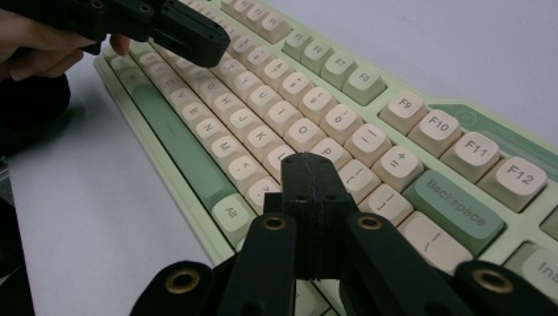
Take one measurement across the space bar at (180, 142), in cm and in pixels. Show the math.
Physical size ≈ 1.8 cm
Edge pixels: (168, 151), (192, 134)
Size in the image = √((192 - 168)² + (151 - 134)²) = 29 px
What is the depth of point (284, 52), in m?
0.20
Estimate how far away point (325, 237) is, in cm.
7.8
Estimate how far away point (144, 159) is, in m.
0.20
